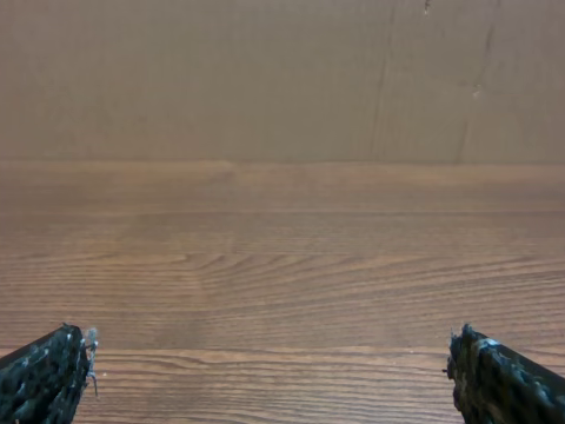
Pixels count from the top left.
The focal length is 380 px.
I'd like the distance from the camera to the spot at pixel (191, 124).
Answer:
595 mm from the camera.
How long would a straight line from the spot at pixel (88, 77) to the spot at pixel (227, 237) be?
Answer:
343 mm
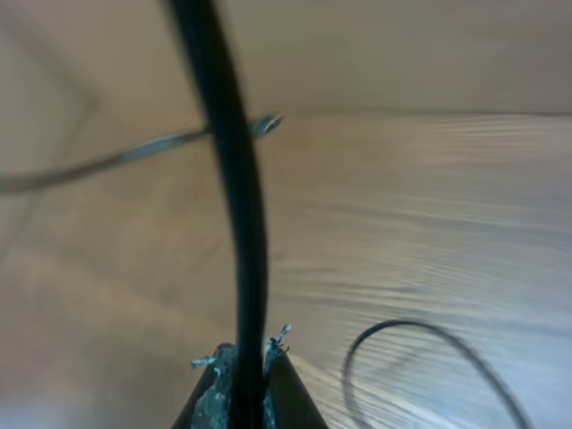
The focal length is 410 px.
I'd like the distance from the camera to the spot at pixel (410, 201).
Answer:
548 mm from the camera.
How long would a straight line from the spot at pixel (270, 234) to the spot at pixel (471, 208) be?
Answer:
269 mm
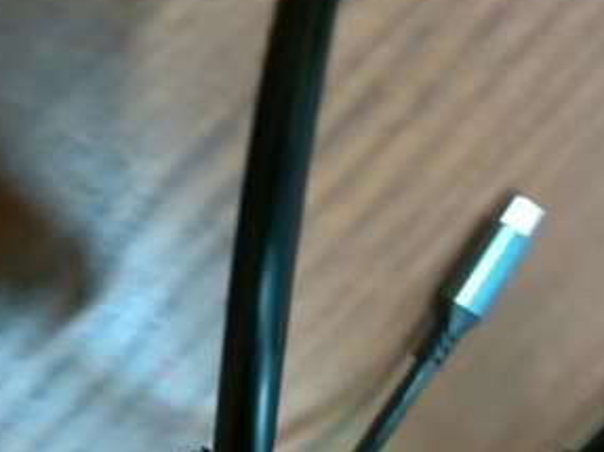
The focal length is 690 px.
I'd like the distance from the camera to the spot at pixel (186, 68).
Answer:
97 mm from the camera.
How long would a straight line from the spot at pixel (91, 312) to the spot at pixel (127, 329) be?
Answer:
8 mm
